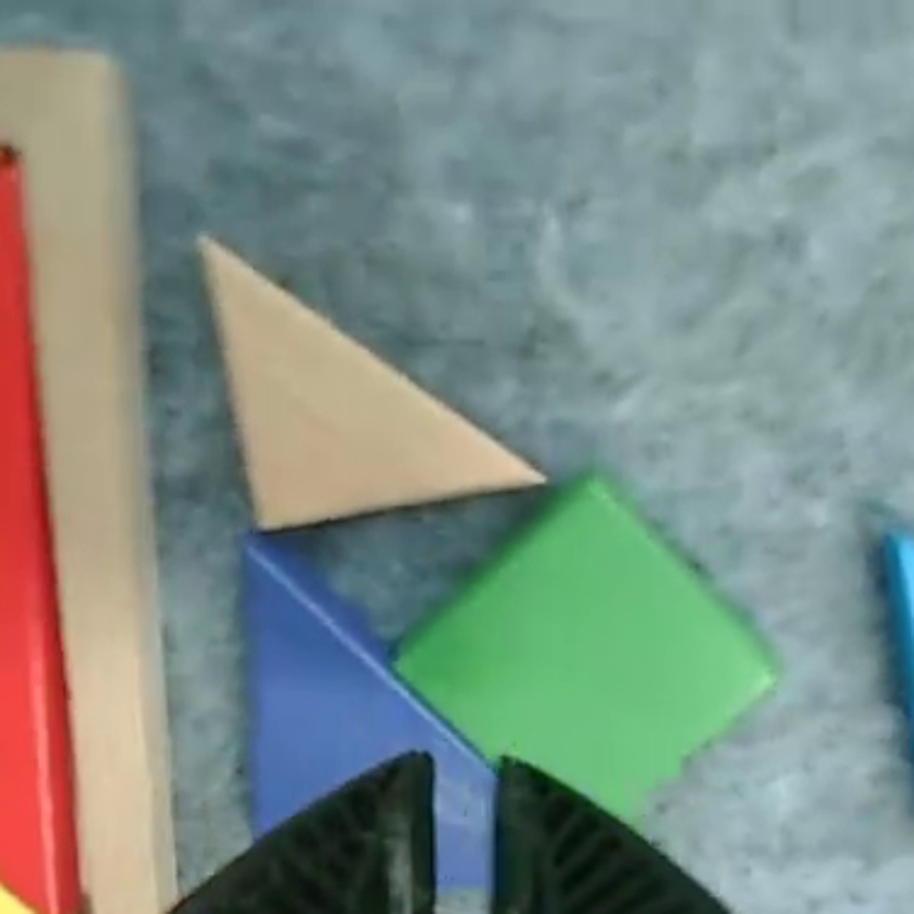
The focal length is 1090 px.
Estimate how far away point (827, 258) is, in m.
0.132
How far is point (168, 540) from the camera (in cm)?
14.1
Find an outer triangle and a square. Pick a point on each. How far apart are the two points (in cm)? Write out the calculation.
Outer triangle: pixel (343, 436), depth ≈ 12.8 cm
Square: pixel (587, 657), depth ≈ 13.5 cm
Difference across the image ≈ 3.9 cm
Depth difference = 13.5 - 12.8 = 0.7 cm
Straight-line distance = √(difference across the image² + depth difference²) = √(3.9² + 0.7²) = 4.0 cm
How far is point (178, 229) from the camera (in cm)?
13.1
